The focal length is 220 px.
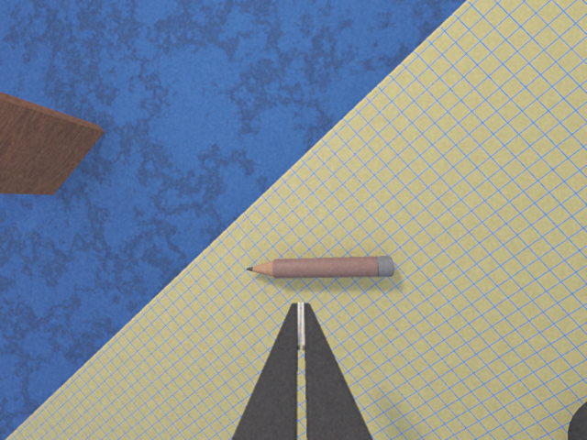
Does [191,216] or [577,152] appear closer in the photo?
[577,152]

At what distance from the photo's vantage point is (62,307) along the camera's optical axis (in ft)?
3.726

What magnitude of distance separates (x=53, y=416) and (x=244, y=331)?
0.303m

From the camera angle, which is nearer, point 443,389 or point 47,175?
point 443,389

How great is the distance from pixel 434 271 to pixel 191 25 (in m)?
1.254

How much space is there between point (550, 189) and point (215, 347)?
34.8 centimetres

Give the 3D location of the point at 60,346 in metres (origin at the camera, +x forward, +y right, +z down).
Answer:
(1.159, -1.247, 0.682)

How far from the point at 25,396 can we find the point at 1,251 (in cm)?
83.7

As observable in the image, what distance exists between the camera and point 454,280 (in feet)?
0.643

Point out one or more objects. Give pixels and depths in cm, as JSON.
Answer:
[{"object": "marker", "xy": [327, 268], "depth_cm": 19.5}]

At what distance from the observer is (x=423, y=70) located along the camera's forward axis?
18.7 cm

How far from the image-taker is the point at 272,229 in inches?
8.61

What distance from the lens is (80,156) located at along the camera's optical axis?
1.020 meters

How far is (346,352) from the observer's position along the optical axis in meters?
0.217

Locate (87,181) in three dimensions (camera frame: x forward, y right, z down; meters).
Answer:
(1.050, -1.001, -0.185)

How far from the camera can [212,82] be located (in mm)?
915

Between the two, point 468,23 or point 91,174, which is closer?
point 468,23

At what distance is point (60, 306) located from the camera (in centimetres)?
113.7
